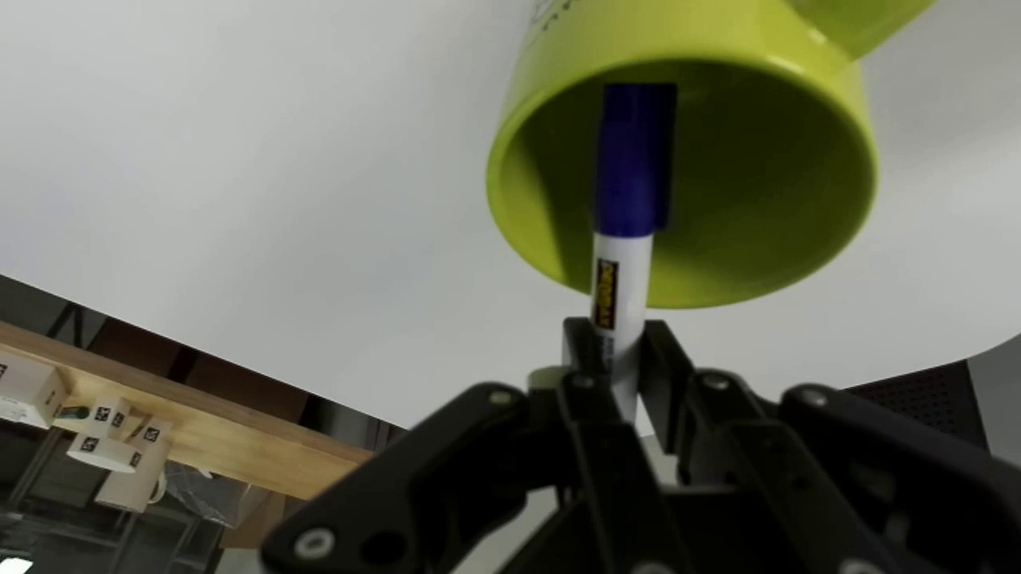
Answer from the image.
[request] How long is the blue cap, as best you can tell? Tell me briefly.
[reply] The maximum extent of the blue cap is roughly 36mm.
